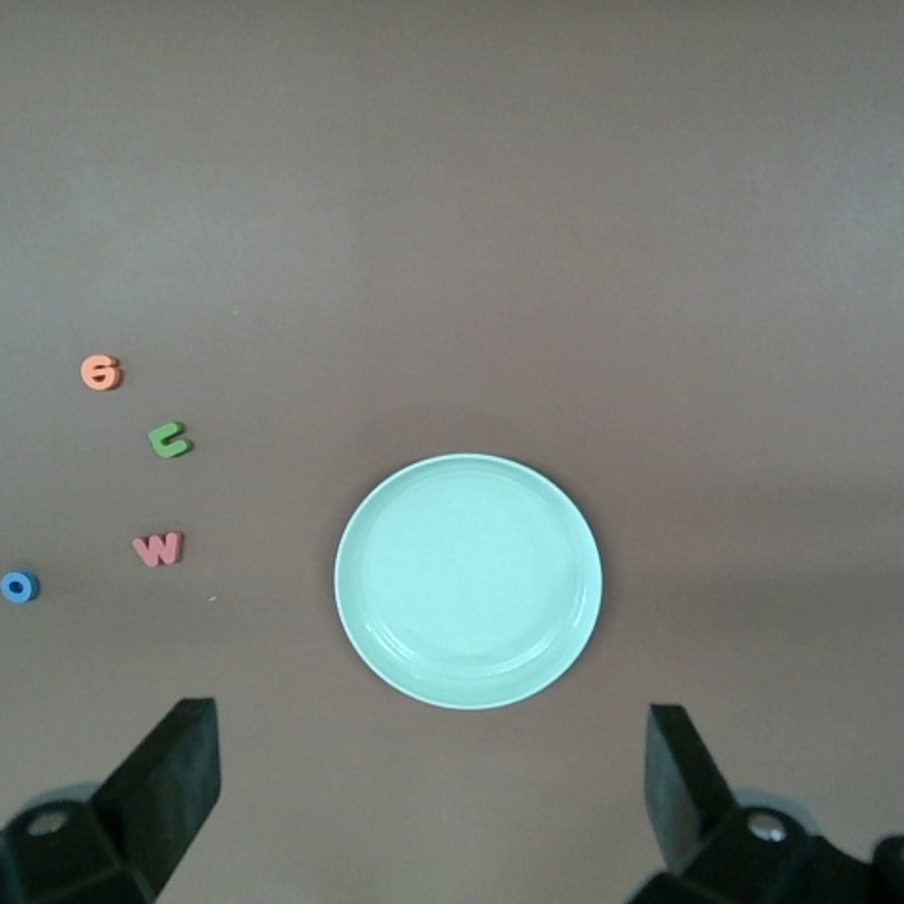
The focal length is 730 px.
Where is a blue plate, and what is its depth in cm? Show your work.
Position in the image: (468, 560)
Edge pixels: (336, 581), (601, 581)
Size in pixels = 601 - 336 = 265 px
True size ≈ 19.8 cm
Depth = focal length * true size / size in pixels = 730 * 19.8 / 265 = 54.5 cm
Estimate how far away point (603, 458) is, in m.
0.543
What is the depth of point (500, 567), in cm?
55.5
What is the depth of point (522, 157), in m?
0.510
